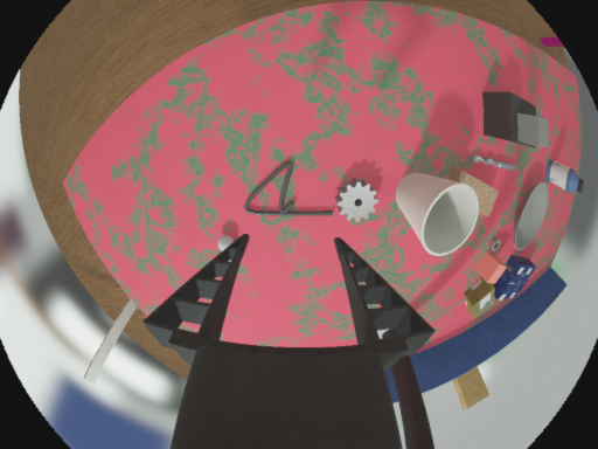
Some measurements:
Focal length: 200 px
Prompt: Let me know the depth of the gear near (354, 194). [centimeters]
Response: 21.4

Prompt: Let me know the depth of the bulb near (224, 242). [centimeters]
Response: 24.3

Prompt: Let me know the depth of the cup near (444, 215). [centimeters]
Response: 20.0

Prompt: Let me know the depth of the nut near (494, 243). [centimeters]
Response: 25.8

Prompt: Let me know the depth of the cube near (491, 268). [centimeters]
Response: 26.1

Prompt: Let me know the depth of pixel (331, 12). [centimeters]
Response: 12.9

